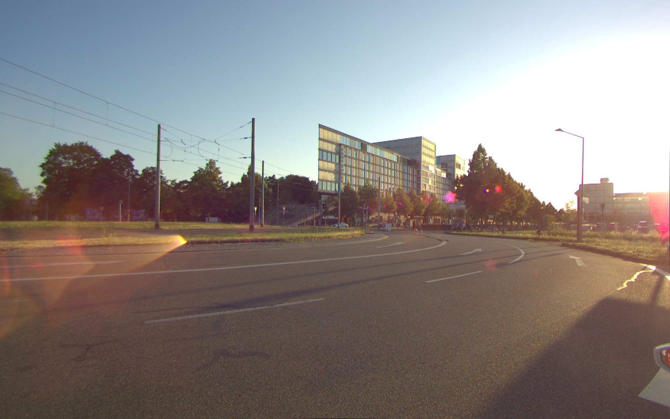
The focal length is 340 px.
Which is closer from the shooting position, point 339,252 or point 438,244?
point 339,252

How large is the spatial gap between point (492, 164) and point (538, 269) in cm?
5336

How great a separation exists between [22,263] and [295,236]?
11137mm

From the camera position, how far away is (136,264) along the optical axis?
900 centimetres

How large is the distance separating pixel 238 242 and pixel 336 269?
7117mm

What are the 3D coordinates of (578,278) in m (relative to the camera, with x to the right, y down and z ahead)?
(6.22, 1.65, 8.86)

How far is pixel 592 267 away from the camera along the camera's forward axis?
36.7ft

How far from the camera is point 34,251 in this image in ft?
34.8

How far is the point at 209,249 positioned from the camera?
12850 mm

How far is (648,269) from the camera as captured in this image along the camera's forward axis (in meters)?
11.1

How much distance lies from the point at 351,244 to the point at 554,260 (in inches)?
325

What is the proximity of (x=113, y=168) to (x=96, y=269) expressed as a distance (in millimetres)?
80828

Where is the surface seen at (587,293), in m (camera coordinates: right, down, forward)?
(5.12, 1.60, 7.05)

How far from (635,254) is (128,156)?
8739cm

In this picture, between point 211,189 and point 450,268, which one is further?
point 211,189

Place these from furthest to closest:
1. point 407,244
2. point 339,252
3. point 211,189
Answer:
point 211,189 → point 407,244 → point 339,252

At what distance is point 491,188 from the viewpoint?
58794 millimetres

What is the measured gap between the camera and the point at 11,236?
1578 cm

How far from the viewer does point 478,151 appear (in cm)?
6209

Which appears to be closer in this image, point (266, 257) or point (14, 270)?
point (14, 270)

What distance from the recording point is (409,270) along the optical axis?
9.30 metres

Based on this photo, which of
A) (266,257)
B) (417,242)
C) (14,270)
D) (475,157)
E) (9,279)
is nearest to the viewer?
(9,279)

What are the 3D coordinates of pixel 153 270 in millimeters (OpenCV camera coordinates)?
(-4393, 1328, 8193)
